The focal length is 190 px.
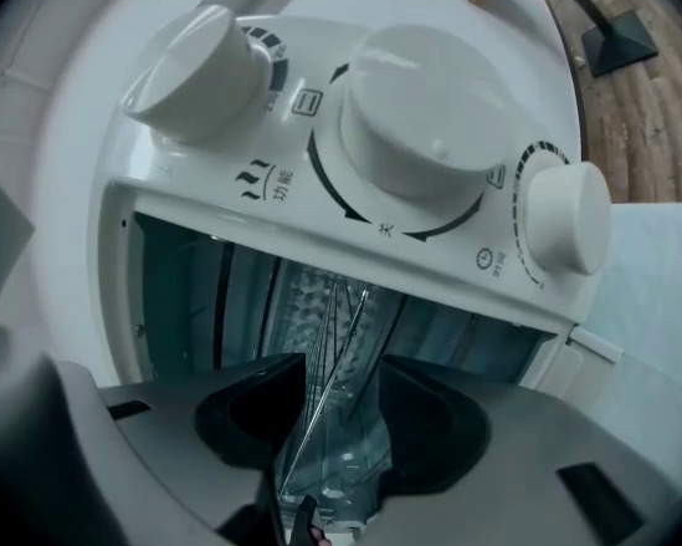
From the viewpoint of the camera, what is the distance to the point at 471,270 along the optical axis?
0.045 metres

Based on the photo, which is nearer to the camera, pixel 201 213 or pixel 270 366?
pixel 201 213

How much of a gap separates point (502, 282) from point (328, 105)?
0.220 feet

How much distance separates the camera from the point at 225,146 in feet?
0.145

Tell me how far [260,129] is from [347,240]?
0.035 metres

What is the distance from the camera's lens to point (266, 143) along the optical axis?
40 mm

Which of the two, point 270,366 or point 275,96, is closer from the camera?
point 275,96

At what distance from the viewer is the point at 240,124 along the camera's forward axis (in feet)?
0.117

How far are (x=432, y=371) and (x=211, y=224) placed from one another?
9.9 centimetres

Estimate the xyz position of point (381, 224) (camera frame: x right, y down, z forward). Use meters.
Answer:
(0.010, -0.011, 0.042)

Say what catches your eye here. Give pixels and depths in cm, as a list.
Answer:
- knobs (415, 121): 2.2 cm

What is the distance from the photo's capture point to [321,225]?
0.140 feet

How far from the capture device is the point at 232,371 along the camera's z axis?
6.5cm

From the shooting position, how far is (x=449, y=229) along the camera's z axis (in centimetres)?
4.2

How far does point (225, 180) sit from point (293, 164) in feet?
0.080

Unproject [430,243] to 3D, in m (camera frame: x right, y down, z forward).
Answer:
(0.022, -0.007, 0.043)

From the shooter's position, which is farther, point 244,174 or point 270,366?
point 270,366

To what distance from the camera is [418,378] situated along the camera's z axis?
0.064 metres
